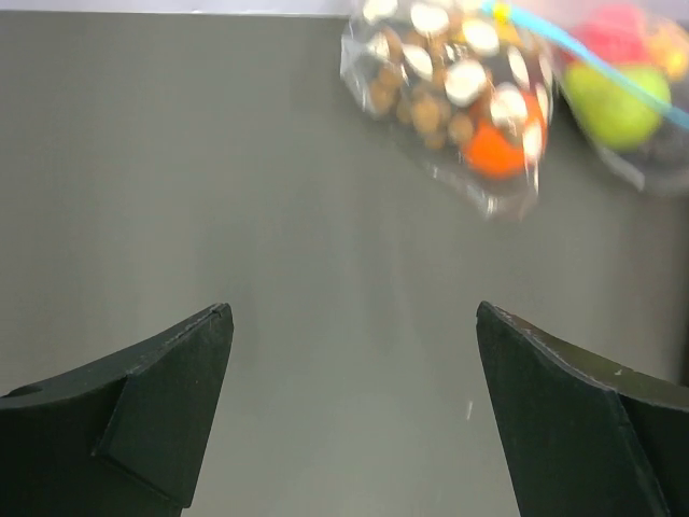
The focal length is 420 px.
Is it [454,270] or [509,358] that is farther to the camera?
[454,270]

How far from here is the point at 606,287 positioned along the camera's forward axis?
1.297 feet

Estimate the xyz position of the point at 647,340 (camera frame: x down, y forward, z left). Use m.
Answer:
(0.076, 0.387, -0.277)

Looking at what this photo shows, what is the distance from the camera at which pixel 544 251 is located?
0.40 meters

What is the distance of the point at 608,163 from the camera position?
400 millimetres

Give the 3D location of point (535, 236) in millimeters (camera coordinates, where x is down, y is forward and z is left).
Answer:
(-22, 398, -177)

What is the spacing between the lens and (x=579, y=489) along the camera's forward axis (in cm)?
8.1

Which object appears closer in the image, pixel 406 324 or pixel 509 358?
pixel 509 358

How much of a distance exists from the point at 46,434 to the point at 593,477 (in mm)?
92

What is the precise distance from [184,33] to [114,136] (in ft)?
0.41

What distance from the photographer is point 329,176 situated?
382 millimetres

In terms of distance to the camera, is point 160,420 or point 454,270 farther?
point 454,270

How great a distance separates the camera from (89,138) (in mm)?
356

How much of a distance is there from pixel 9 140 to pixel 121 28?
0.14 m

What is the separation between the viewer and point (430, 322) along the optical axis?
1.182 feet

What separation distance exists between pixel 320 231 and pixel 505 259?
172 mm

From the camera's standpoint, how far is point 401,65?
30.9 cm
